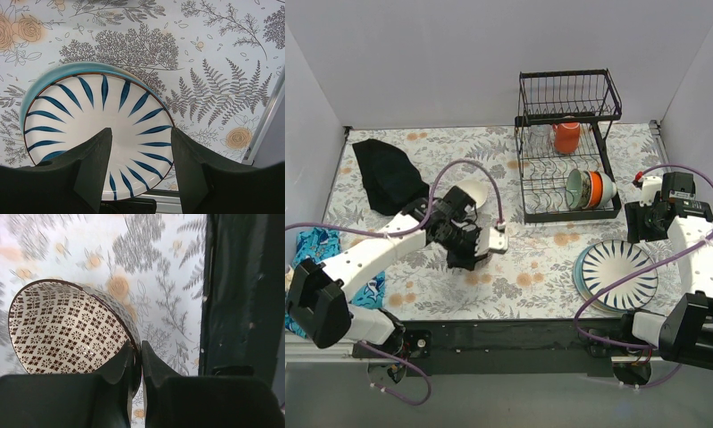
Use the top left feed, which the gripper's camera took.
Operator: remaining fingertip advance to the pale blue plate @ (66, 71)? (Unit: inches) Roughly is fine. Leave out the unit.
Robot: 3
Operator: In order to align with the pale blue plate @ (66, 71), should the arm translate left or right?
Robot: left
